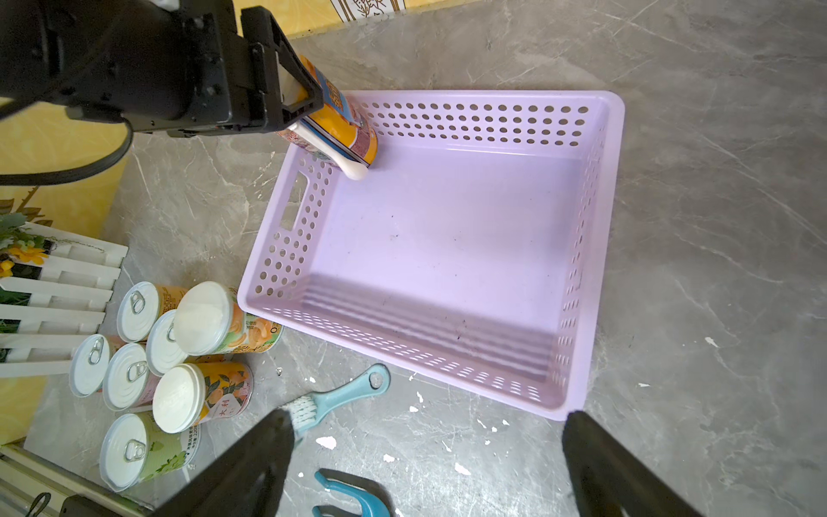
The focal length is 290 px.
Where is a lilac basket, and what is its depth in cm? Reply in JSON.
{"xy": [434, 264], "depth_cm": 34.6}
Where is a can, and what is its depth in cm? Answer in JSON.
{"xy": [142, 453], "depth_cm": 33.1}
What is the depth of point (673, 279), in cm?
27.6
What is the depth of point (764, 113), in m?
0.288
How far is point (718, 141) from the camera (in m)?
0.294
